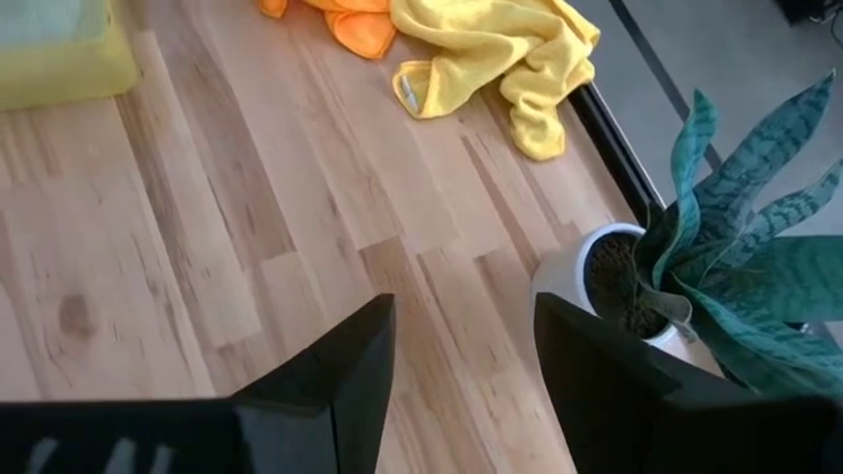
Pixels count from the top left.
how to center the jaws on the yellow towel located at 524,40? left or right, up or down, how much

7.8 cm to the right and 8.9 cm up.

Tell me if the plant is further right than the fingers. Yes or no?

Yes.

What left/right and up/down correction puts the cloth located at 358,20 dead ahead of the jaws?

8.0 cm to the left and 10.8 cm up.

